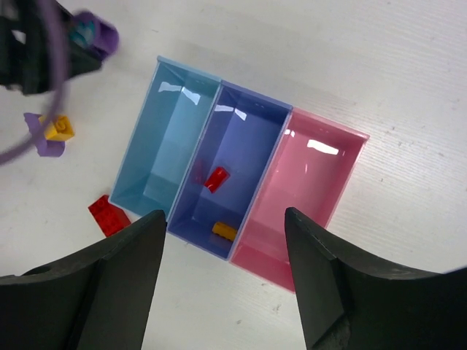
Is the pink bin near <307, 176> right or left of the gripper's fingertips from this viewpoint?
right
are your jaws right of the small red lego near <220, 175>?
yes
